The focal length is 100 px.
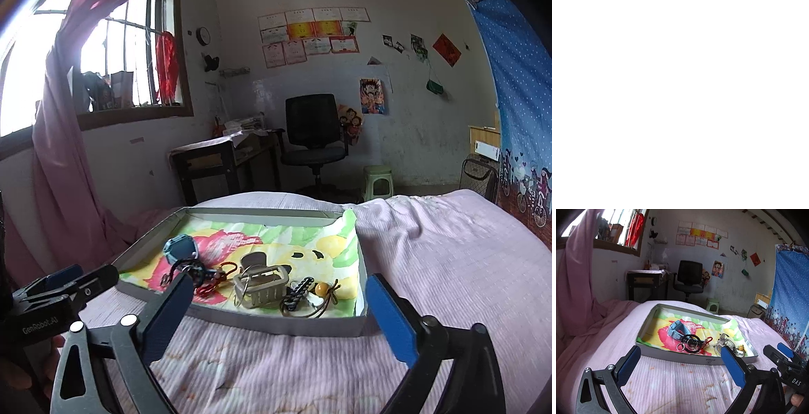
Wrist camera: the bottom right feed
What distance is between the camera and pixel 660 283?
108.3 centimetres

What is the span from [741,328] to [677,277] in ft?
5.171

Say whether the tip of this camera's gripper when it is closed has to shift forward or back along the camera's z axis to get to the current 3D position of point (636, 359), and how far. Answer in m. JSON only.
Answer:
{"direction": "back", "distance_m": 0.040}

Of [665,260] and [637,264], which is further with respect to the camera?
[665,260]

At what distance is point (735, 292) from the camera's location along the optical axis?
2115 mm

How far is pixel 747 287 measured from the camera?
203.0cm

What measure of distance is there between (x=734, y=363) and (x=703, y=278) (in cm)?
217.3

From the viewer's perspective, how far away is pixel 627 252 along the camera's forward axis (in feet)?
2.512

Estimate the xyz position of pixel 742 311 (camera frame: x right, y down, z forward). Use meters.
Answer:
(1.722, -0.209, 2.353)

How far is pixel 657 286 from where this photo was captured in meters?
0.955

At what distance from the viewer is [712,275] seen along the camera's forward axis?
195.8 centimetres

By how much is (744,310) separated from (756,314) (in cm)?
129.2

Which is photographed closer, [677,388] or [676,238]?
[677,388]

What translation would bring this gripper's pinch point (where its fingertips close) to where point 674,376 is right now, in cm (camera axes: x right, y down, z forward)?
(-1.3, 7.5, 3.0)

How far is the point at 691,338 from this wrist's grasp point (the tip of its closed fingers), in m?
0.123

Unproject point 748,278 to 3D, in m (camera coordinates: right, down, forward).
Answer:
(1.719, -1.051, 1.917)

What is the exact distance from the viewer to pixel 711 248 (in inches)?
65.59

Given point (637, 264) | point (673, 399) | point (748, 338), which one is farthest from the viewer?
point (637, 264)

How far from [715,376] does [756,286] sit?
2.882 m

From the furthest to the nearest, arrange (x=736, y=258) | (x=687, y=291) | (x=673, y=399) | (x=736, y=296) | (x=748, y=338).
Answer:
(x=736, y=296), (x=736, y=258), (x=687, y=291), (x=748, y=338), (x=673, y=399)

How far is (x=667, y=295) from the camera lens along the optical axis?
7.004 feet

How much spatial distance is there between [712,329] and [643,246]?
4.922 feet

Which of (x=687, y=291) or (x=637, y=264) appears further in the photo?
(x=687, y=291)

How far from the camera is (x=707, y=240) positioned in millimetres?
1577

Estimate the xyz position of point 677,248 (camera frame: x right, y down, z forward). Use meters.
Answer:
(-0.076, -1.498, 1.673)

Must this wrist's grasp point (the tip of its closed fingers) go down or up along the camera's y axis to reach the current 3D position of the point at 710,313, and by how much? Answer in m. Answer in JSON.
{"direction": "up", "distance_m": 0.068}

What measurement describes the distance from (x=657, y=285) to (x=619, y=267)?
0.454 m
